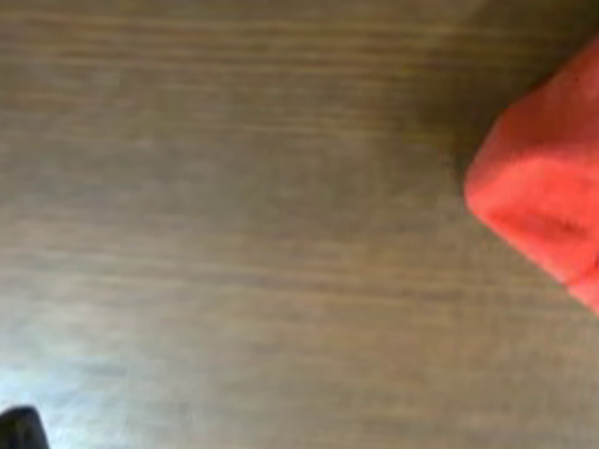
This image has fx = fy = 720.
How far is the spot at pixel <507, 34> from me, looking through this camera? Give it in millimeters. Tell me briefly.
Measured from the camera, the spot at pixel <507, 34> is 135 millimeters away.
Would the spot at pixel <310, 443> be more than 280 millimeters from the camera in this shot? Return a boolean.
false
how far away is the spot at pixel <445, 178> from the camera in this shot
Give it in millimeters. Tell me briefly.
The spot at pixel <445, 178> appears at a camera distance of 144 millimeters.
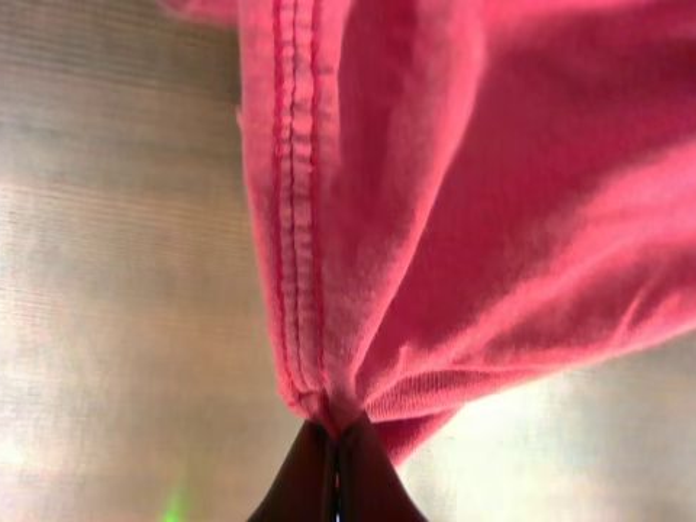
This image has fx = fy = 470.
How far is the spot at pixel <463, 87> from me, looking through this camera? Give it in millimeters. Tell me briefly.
Measured from the camera, the spot at pixel <463, 87> is 135 millimeters away.
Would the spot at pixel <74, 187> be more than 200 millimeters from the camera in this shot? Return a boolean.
false
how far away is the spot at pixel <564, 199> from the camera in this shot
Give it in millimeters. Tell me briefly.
The spot at pixel <564, 199> appears at a camera distance of 157 millimeters.
